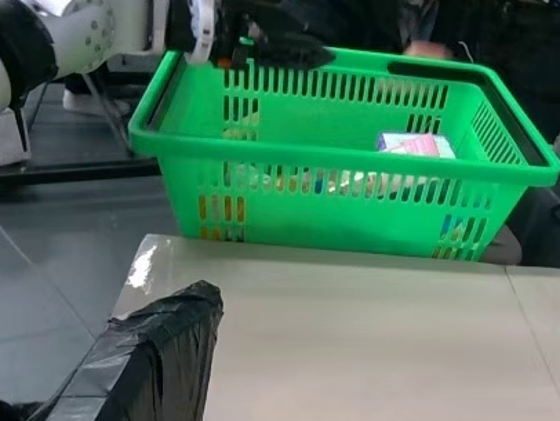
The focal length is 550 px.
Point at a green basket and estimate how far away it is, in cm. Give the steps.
Location: (246, 189)
Edge pixels: (129, 132), (559, 167)
Span in pixels = sqrt((559 - 129)**2 + (167 - 132)**2) = 431 px
True span ~ 39.8 cm
Depth = focal length * true span / span in pixels = 550 * 39.8 / 431 = 50.8 cm
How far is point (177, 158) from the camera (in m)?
0.502
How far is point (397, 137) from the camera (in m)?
0.743
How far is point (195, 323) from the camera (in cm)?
8.8
